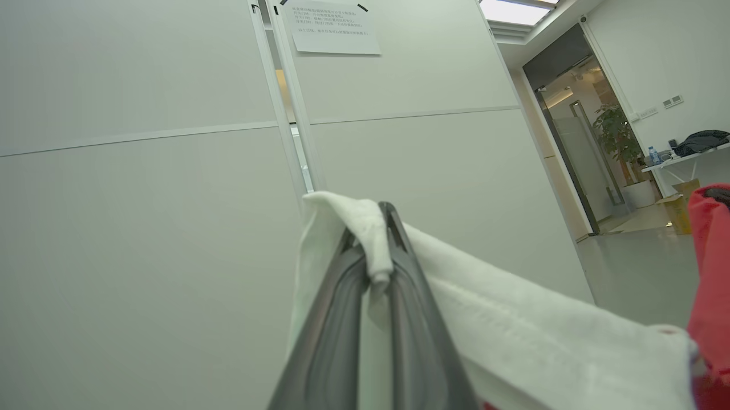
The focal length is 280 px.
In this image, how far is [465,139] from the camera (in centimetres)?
104.2

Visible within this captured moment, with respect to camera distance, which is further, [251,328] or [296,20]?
[296,20]

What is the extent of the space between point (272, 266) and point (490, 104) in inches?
41.15

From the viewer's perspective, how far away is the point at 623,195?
367.8cm

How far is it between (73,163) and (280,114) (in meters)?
0.466

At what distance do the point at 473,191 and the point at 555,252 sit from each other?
416 mm

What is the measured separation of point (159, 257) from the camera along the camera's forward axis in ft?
1.879

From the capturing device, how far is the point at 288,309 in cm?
64.9

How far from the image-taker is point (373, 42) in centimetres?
100.2

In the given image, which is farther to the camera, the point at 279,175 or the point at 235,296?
the point at 279,175

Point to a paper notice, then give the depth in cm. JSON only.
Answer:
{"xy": [333, 29], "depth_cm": 94.6}

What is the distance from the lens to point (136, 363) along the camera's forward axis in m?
0.507

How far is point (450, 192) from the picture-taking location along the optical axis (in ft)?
3.099

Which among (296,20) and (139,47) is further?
(296,20)

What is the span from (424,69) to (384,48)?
174 mm

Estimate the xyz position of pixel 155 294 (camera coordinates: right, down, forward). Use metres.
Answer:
(-0.434, 0.210, 0.552)

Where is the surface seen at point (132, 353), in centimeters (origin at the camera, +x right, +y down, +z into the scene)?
(-45.6, 31.2, 50.8)

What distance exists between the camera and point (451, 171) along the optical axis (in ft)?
3.196
